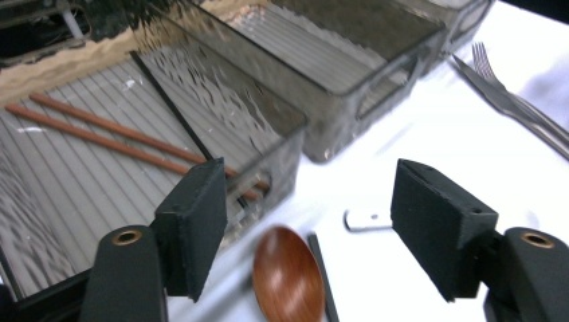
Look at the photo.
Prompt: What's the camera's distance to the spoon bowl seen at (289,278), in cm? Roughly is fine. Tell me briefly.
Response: The spoon bowl seen at (289,278) lies at roughly 18cm from the camera.

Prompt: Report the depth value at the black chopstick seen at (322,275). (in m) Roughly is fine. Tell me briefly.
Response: In this image, the depth of the black chopstick seen at (322,275) is roughly 0.19m.

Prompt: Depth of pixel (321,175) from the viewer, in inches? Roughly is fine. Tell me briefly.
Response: The estimated depth of pixel (321,175) from the camera is 10in.

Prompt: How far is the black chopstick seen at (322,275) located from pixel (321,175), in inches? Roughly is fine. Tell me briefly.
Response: The black chopstick seen at (322,275) and pixel (321,175) are 3in apart.

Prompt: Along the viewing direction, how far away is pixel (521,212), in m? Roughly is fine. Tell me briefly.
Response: The z-distance from the camera to pixel (521,212) is 0.23m.

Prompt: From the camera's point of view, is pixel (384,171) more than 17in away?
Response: no

